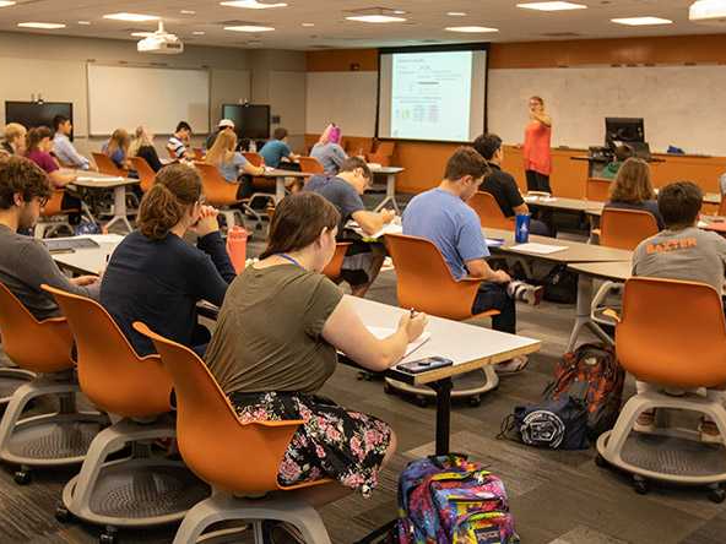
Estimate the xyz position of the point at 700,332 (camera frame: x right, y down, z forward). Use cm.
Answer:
(126, 23, 325)

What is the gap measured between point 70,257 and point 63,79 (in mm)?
12049

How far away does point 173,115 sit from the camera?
16698 millimetres

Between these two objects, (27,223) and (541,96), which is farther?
(541,96)

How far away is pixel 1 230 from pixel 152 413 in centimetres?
120

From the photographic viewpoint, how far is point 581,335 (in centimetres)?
476

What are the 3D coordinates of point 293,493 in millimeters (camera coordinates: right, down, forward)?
(-190, 610, 2463)

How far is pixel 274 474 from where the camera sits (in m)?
2.31

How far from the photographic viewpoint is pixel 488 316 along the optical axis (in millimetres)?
4431

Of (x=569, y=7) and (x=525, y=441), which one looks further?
(x=569, y=7)

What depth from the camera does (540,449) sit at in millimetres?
3870

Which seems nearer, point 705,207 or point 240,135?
point 705,207

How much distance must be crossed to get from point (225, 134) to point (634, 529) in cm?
705

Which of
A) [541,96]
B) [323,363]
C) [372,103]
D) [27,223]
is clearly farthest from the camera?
[372,103]

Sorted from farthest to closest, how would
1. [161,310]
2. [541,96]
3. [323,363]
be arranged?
[541,96]
[161,310]
[323,363]

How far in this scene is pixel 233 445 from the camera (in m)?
2.30

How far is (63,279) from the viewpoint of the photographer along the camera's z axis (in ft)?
11.7

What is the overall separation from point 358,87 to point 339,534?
46.6 feet

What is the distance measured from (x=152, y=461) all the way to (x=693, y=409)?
2086mm

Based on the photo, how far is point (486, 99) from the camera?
14.3m

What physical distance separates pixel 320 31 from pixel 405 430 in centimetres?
969

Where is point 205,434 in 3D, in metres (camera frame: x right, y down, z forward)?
(-0.41, 0.43, 2.36)

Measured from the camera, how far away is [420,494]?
2635 millimetres
